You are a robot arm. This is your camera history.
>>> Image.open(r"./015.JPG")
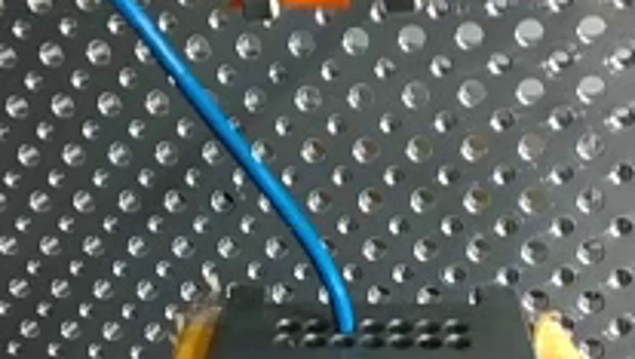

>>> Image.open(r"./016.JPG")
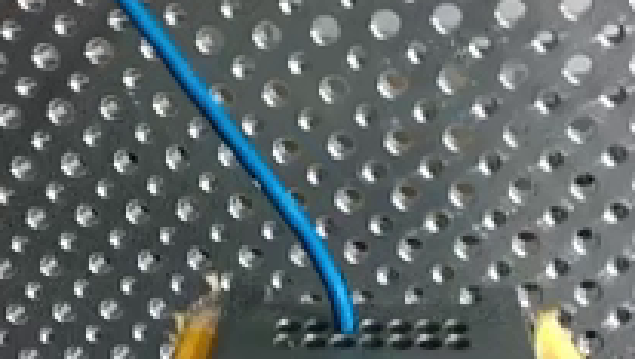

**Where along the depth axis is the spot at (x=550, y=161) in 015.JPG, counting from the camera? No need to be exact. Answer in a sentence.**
The photo places the spot at (x=550, y=161) in 015.JPG at a depth of 322 millimeters.

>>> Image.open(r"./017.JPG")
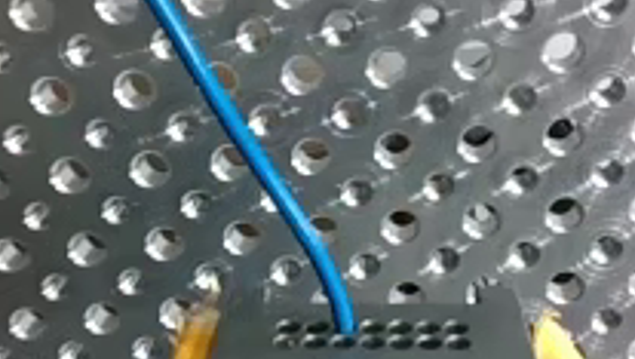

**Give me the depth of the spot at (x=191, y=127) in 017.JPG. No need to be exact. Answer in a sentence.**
The estimated depth of the spot at (x=191, y=127) in 017.JPG from the camera is 226 millimeters.

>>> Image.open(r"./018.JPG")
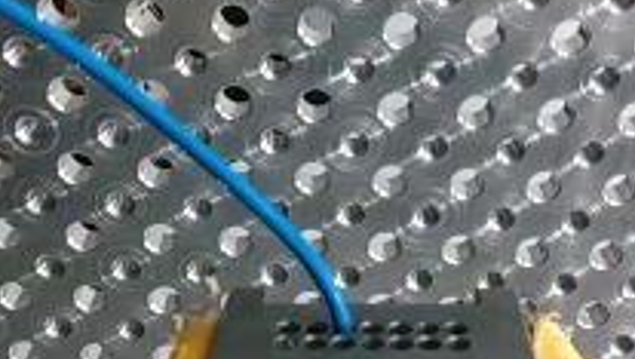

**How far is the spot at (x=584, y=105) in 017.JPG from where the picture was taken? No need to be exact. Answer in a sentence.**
Along the camera's viewing axis, the spot at (x=584, y=105) in 017.JPG is 214 millimeters out.

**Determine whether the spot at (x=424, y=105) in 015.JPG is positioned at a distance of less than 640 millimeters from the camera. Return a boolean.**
true

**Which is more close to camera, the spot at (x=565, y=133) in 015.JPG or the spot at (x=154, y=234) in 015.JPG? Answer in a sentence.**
Depth-wise, of the spot at (x=565, y=133) in 015.JPG and the spot at (x=154, y=234) in 015.JPG, the nearer is the spot at (x=565, y=133) in 015.JPG.

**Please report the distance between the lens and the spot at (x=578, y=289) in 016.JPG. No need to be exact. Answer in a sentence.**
The camera is separated from the spot at (x=578, y=289) in 016.JPG by 323 millimeters.

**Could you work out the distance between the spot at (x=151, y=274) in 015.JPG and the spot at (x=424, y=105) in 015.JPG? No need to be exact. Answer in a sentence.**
The 3D distance between the spot at (x=151, y=274) in 015.JPG and the spot at (x=424, y=105) in 015.JPG comes to 138 millimeters.

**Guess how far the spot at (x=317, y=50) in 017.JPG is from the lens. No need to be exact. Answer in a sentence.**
Measured from the camera, the spot at (x=317, y=50) in 017.JPG is 215 millimeters away.

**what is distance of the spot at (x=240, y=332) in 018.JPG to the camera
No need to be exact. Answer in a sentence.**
The photo places the spot at (x=240, y=332) in 018.JPG at a depth of 134 millimeters.

